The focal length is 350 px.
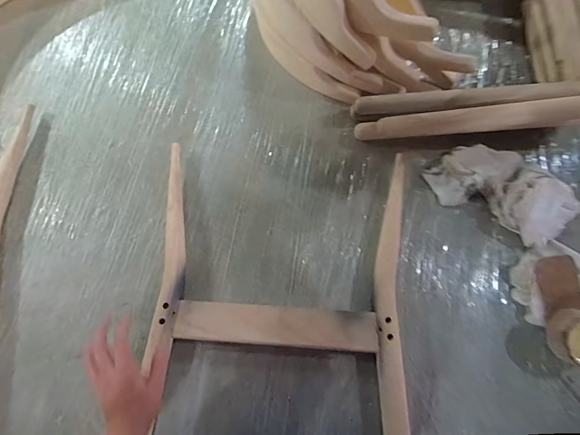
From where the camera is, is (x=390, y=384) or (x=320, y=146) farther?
(x=320, y=146)

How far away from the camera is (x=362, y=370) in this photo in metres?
0.546

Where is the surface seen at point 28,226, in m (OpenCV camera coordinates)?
(-0.481, 0.016, 0.627)

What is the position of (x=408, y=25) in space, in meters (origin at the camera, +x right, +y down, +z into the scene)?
(0.190, -0.309, 0.579)

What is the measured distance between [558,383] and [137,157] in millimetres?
810

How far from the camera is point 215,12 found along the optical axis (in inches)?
32.01

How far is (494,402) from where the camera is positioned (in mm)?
543

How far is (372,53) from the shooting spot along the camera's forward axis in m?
0.620

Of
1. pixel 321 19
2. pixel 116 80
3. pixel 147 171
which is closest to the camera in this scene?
pixel 321 19

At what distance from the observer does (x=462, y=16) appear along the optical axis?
31.99 inches

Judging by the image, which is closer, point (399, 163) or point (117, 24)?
point (399, 163)

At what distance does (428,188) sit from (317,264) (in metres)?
0.252

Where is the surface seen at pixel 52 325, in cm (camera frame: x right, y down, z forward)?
(-38.9, 17.7, 56.3)

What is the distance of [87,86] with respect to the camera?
0.743 m

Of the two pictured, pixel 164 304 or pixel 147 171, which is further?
pixel 147 171

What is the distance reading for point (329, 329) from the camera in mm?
556

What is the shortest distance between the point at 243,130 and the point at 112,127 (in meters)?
0.269

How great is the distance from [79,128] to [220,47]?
1.142 ft

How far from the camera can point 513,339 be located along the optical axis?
22.77 inches

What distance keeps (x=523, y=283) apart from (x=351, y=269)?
0.278 m

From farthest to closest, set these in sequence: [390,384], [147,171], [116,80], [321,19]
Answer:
1. [116,80]
2. [147,171]
3. [321,19]
4. [390,384]

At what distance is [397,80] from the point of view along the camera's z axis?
2.322 feet

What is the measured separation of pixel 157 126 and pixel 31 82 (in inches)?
12.15
